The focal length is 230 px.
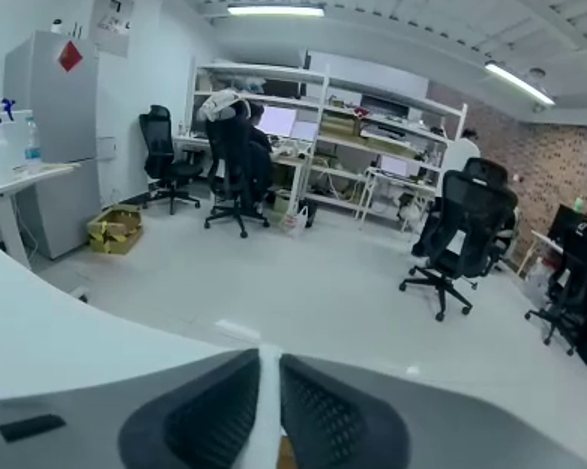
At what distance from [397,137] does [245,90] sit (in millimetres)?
2299

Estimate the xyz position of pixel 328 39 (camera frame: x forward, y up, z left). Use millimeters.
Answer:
(2828, 2945, -586)

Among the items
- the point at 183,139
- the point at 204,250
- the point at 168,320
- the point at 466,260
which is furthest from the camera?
the point at 183,139

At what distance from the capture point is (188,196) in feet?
8.31

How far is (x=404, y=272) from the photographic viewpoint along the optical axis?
2067mm

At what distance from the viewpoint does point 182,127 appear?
110.41 inches

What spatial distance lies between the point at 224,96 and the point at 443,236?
189.6cm

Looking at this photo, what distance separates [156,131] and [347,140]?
7.703ft

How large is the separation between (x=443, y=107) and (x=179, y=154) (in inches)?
145.31

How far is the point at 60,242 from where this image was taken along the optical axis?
1092mm

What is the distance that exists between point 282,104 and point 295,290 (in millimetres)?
2707

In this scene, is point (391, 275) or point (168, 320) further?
point (391, 275)

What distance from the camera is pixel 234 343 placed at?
1.03 m

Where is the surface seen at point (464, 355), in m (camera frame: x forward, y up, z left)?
(1.205, -0.780, -1.156)

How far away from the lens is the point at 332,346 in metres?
1.15

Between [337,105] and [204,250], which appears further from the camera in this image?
[337,105]

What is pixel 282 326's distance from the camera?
1204mm

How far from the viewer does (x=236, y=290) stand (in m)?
1.38

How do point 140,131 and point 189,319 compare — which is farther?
point 140,131

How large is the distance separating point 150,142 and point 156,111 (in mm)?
343

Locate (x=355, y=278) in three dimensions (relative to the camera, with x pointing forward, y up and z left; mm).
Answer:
(1803, -359, -507)

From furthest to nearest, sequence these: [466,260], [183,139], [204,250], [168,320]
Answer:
1. [183,139]
2. [204,250]
3. [466,260]
4. [168,320]

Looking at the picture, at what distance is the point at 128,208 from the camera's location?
1639mm
